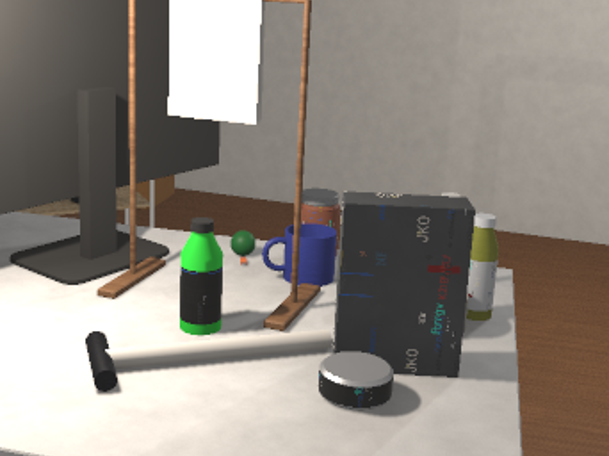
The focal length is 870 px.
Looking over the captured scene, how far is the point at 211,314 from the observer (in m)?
1.143

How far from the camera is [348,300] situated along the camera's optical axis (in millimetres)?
1043

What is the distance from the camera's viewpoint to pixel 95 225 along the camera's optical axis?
1.364 metres

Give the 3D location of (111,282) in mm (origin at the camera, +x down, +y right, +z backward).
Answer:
(81, -287, -1279)

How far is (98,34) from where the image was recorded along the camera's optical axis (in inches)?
51.93

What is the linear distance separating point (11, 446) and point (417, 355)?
0.477 m

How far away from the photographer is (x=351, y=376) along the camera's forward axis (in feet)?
3.220

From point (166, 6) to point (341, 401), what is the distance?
765mm

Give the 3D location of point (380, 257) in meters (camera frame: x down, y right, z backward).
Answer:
(0.034, 0.088, -1.027)

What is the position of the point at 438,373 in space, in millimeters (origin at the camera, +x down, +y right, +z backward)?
(176, 162, -1070)

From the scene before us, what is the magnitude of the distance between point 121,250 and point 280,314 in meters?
0.361

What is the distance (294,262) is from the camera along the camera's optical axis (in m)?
1.223

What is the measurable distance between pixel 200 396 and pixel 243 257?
1.526 ft

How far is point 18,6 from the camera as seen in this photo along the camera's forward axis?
1.192m

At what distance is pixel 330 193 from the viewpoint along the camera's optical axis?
144.4 centimetres

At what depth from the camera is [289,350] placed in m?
1.100
